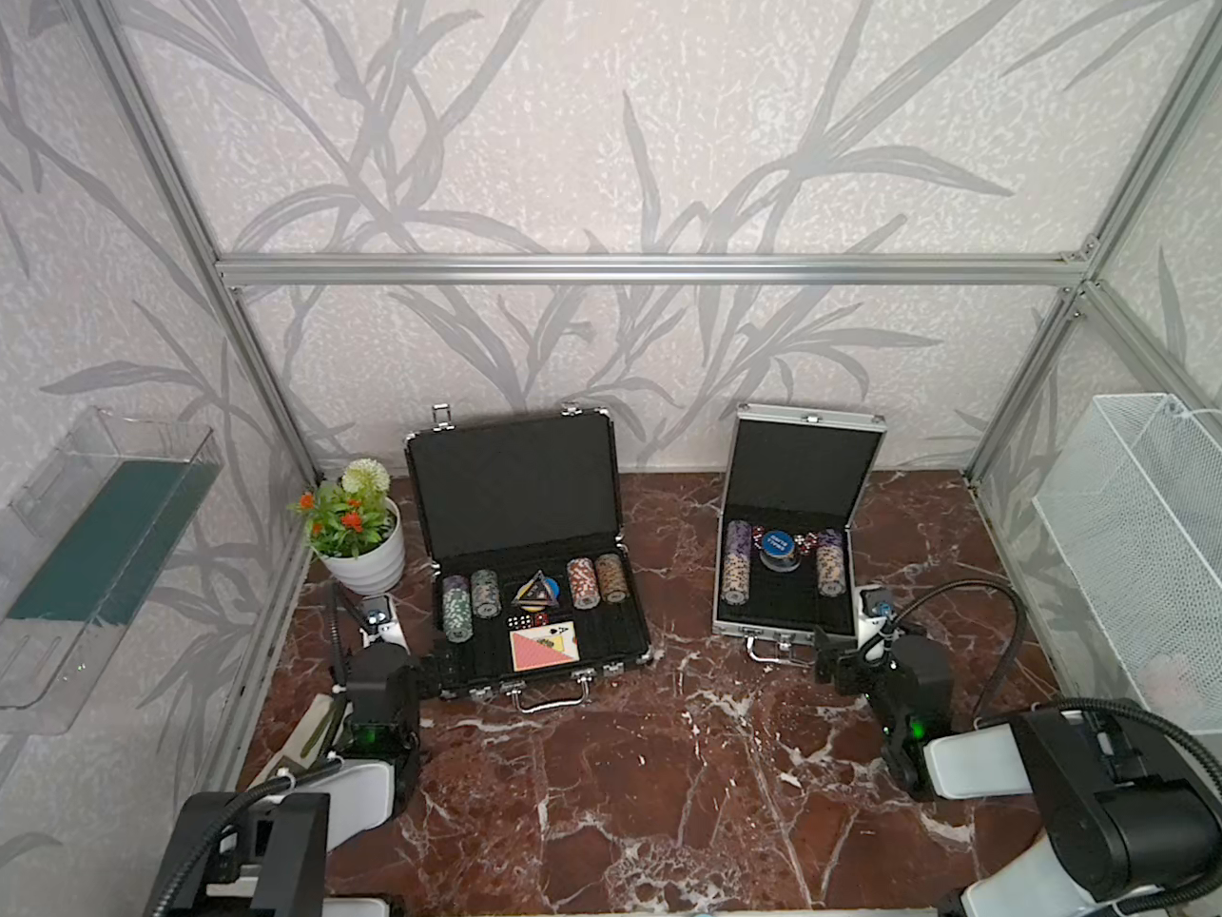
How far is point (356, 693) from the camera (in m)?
0.687
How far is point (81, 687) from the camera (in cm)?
60.6
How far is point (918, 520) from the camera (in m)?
1.168
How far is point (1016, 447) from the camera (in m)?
1.176
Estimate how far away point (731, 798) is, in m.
0.873
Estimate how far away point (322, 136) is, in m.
0.844
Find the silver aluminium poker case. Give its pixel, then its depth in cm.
(797, 481), 102.3 cm
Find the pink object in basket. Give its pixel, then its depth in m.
(1160, 674), 0.753 m
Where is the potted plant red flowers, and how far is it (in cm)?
(357, 530), 96.5 cm
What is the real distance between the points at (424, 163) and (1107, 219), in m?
0.880
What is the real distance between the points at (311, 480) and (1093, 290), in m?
1.247
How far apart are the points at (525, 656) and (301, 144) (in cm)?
70.3
